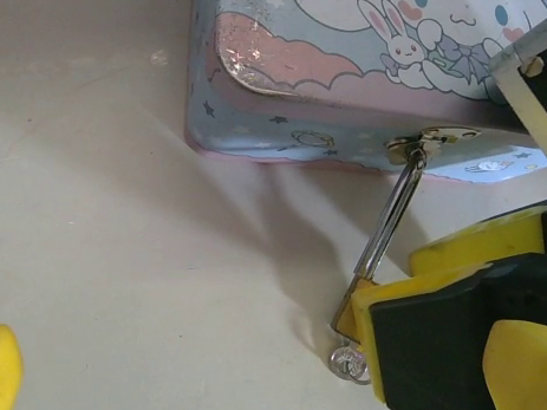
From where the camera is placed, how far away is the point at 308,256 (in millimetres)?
208

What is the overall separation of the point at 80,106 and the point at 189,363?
112 millimetres

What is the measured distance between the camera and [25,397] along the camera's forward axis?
0.162 m

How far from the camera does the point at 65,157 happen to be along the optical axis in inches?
7.10

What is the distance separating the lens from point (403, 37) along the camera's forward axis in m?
0.155

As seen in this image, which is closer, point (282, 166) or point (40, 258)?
point (40, 258)

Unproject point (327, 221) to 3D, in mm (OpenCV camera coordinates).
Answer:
(24, 7, 214)

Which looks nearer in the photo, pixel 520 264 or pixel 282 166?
pixel 520 264

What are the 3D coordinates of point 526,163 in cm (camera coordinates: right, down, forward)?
(11.0, -1.8, 20.8)

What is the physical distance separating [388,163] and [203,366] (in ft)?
0.383

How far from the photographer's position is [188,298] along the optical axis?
18.7cm

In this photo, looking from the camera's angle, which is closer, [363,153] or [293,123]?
[293,123]

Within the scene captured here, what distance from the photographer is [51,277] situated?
0.563 ft

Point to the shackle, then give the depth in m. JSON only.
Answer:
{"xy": [392, 215], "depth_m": 0.189}

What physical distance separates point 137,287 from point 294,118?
9.0cm

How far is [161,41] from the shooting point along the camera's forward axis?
20.3cm

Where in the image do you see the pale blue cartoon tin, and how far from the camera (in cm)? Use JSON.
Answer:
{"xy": [363, 21], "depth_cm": 15.1}

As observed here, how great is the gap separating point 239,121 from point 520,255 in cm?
9.4

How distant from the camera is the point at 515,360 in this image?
0.089 metres
